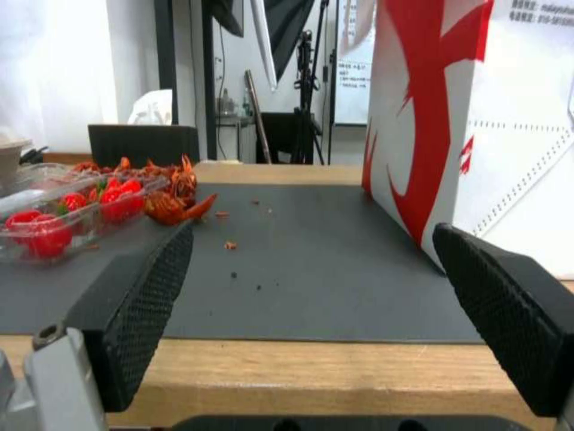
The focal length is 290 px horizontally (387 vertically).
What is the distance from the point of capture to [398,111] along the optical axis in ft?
1.109

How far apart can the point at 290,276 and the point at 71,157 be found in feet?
2.603

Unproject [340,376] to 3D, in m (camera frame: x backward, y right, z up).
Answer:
(-0.153, 0.027, -0.063)

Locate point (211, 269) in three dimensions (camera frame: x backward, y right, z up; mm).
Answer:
(-256, -68, -35)

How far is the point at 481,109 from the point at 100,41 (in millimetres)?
866

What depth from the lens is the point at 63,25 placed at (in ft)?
2.402

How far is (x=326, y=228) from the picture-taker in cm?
34.7

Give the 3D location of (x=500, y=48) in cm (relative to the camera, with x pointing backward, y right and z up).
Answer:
(-21.1, 15.5, 9.3)

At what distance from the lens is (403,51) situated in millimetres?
322

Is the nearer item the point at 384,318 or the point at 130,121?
the point at 384,318

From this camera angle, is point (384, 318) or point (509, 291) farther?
point (384, 318)

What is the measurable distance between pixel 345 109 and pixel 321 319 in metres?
2.513

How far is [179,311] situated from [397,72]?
302 mm

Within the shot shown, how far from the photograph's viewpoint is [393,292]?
0.225 meters

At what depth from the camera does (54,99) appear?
73.2 cm

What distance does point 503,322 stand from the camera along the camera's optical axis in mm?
84

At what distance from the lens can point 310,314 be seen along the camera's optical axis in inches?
7.87

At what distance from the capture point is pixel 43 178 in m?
0.425

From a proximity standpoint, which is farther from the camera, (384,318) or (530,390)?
(384,318)

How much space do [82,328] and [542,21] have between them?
298 millimetres

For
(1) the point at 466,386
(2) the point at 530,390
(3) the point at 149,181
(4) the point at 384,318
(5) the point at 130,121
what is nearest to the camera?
(2) the point at 530,390

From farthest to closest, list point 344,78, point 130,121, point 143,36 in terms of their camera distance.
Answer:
point 344,78 → point 143,36 → point 130,121

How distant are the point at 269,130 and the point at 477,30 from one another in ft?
8.738
